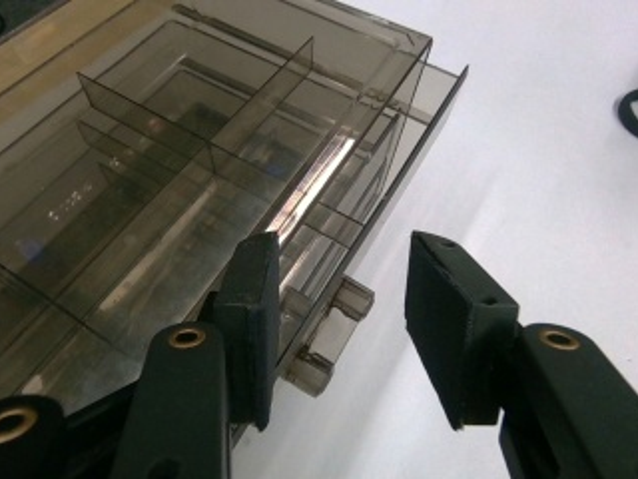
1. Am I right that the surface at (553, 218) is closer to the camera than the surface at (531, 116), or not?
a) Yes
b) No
a) Yes
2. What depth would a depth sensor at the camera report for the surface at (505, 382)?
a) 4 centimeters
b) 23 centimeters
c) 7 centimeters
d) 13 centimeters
c) 7 centimeters
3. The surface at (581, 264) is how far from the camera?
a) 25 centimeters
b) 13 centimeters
a) 25 centimeters
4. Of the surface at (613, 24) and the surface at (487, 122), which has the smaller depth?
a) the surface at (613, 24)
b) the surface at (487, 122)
b) the surface at (487, 122)
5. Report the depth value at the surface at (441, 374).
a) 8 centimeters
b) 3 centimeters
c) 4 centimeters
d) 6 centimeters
a) 8 centimeters
